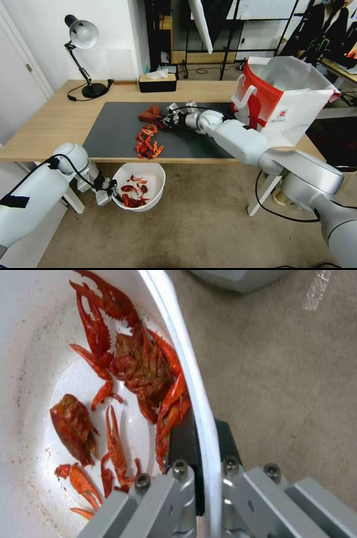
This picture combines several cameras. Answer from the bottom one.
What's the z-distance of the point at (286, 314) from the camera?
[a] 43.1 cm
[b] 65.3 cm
b

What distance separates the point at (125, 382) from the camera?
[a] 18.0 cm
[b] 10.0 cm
a

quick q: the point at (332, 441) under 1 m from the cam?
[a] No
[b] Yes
b

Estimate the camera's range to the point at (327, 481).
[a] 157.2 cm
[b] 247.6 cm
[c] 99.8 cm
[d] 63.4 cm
d

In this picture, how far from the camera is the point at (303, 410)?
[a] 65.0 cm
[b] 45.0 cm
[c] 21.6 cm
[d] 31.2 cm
a

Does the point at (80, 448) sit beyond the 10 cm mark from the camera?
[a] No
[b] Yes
b

